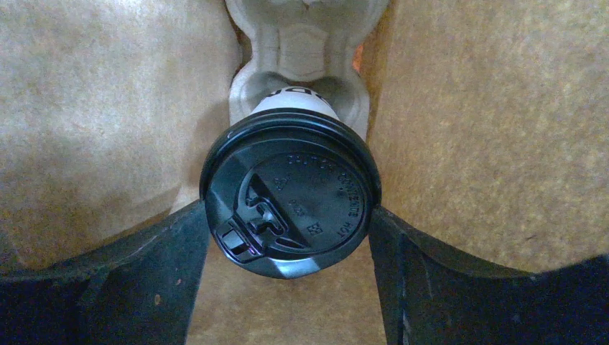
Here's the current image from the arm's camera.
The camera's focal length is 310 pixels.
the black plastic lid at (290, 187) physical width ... 7.8 centimetres.
